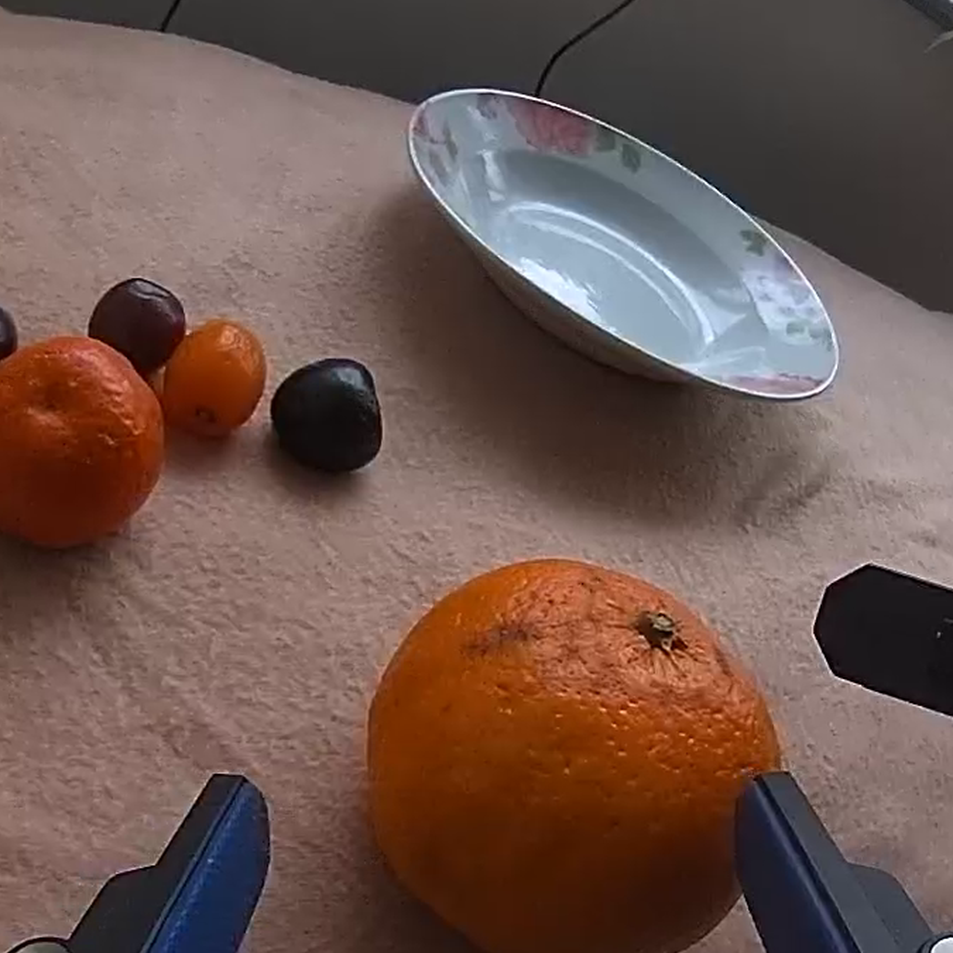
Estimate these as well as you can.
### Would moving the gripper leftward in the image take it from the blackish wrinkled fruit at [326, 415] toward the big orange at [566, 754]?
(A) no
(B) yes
(A) no

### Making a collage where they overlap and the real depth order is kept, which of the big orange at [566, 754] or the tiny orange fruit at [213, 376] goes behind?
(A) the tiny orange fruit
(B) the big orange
(A) the tiny orange fruit

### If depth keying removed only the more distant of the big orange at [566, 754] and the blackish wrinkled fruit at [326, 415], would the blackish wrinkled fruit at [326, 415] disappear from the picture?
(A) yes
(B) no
(A) yes

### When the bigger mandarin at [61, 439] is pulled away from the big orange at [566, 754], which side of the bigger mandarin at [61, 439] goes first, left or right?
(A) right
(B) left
(B) left

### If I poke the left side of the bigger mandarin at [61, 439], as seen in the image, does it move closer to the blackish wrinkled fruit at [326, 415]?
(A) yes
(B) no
(A) yes

